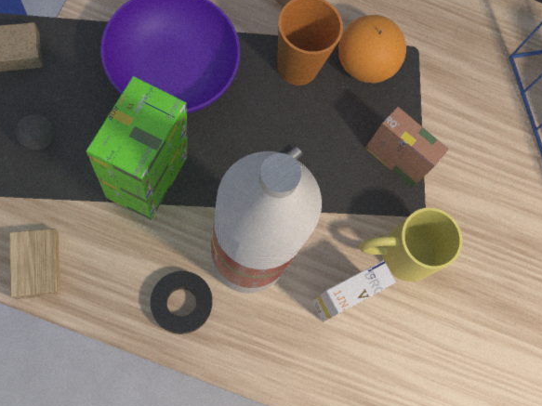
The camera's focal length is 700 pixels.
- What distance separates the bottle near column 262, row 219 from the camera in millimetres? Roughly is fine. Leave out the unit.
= 549
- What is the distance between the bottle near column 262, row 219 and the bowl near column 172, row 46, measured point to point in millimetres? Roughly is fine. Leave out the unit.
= 394
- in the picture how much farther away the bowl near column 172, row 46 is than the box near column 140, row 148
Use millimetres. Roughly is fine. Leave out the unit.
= 203
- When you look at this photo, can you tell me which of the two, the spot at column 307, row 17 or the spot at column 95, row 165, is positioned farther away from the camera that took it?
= spot at column 307, row 17
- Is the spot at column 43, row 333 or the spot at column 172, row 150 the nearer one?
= spot at column 172, row 150
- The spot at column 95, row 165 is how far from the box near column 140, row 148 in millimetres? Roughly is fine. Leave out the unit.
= 61
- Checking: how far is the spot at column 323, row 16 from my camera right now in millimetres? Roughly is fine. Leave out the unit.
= 809
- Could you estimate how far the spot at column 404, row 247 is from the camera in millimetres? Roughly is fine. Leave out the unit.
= 744
